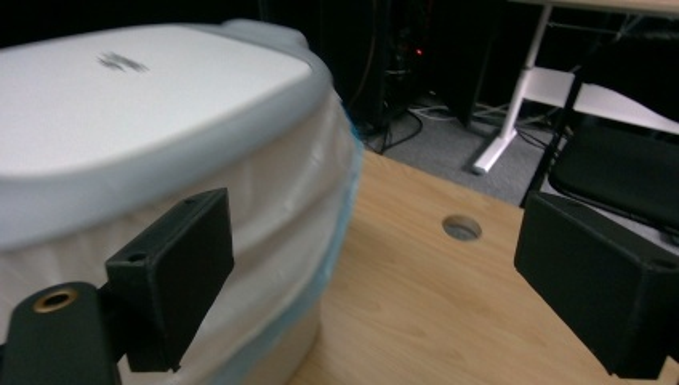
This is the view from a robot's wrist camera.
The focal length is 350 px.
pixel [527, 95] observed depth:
169.1 cm
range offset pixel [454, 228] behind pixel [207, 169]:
32.8 cm
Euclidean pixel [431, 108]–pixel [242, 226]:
217.7 cm
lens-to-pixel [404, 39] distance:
197.5 cm
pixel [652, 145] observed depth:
94.8 cm
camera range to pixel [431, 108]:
217.2 cm
